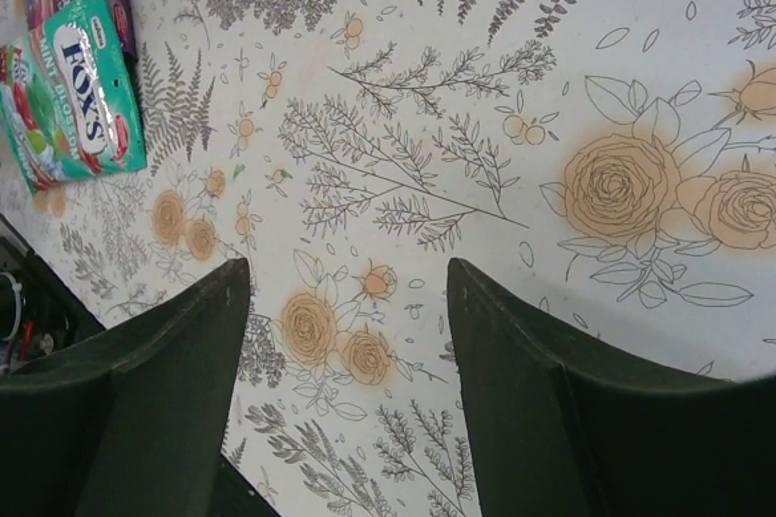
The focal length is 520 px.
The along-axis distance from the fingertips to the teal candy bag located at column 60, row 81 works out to 0.25 meters.
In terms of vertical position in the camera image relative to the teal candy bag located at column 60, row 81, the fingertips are further down.
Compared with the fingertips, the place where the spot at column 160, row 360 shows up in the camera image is lower.
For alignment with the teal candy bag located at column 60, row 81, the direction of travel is left.
